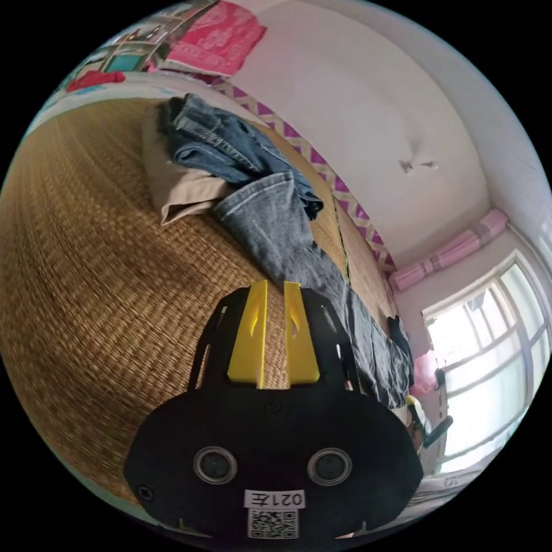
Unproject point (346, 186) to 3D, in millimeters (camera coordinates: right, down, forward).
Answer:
(1000, -1386, 1988)

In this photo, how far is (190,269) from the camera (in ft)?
0.678

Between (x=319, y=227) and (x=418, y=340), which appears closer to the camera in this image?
(x=319, y=227)

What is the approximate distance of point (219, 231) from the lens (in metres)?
0.274

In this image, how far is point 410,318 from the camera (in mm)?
1984

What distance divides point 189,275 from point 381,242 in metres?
2.982

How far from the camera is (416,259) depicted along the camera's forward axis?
7.568 feet

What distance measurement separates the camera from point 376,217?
2152mm

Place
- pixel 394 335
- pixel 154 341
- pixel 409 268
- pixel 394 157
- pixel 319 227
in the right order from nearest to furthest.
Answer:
pixel 154 341
pixel 319 227
pixel 394 335
pixel 394 157
pixel 409 268

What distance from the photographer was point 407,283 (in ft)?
7.341

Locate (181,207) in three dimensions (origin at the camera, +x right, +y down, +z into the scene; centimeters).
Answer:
(-15.8, -12.5, 22.5)

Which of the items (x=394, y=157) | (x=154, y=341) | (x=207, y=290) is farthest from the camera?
(x=394, y=157)

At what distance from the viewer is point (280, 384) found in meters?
0.221

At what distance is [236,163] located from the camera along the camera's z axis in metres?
0.278

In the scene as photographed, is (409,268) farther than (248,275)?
Yes

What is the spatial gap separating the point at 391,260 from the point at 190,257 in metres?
3.251

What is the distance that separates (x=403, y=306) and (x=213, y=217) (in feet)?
9.682

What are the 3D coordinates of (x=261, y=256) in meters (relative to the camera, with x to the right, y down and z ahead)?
(-0.030, -0.049, 0.307)

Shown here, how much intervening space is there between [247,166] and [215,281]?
10.11 inches

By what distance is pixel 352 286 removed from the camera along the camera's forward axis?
696 millimetres

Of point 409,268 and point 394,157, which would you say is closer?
point 394,157

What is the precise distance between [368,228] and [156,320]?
285.2 cm

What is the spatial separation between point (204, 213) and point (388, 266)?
10.681ft
